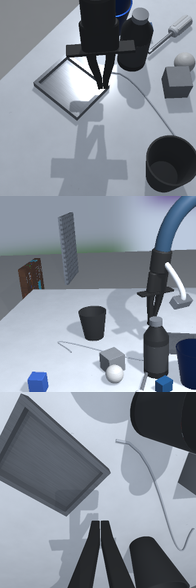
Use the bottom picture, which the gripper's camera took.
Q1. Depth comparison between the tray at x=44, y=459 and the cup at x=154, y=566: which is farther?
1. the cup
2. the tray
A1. 1

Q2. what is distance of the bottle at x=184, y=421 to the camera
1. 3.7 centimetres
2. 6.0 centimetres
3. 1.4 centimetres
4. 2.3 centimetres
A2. 2

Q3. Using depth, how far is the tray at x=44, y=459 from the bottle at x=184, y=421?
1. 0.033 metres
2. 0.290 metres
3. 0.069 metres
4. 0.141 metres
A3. 4

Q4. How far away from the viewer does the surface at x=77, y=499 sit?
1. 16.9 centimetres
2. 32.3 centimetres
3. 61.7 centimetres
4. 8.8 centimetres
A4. 1

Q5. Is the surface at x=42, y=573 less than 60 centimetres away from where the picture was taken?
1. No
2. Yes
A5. 2

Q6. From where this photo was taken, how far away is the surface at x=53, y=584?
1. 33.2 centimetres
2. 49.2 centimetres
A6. 1

